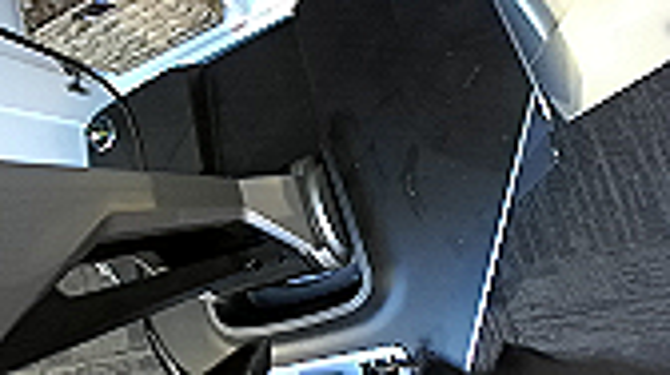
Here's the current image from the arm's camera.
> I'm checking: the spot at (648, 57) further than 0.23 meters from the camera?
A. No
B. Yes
B
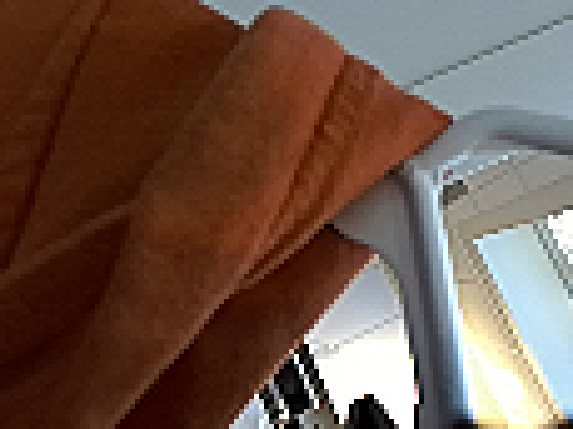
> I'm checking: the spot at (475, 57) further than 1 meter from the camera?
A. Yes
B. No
B
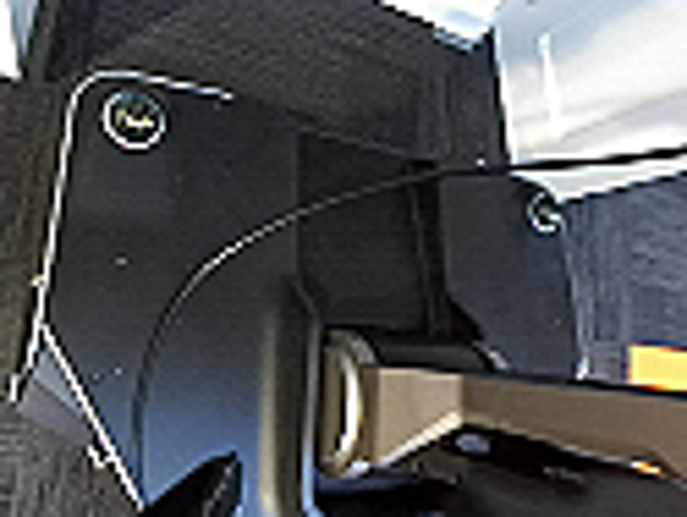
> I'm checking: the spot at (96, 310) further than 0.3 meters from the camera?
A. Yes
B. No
A
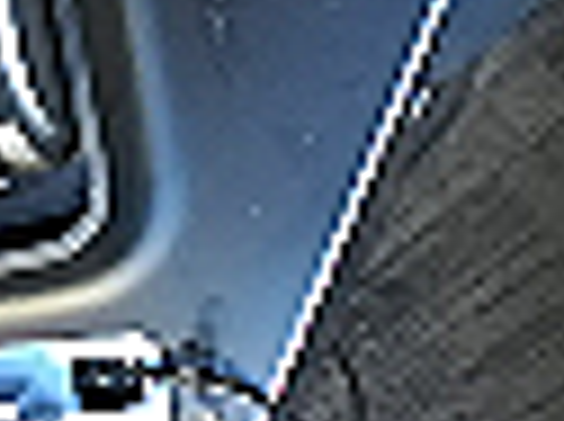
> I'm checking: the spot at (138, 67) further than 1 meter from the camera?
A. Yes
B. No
B
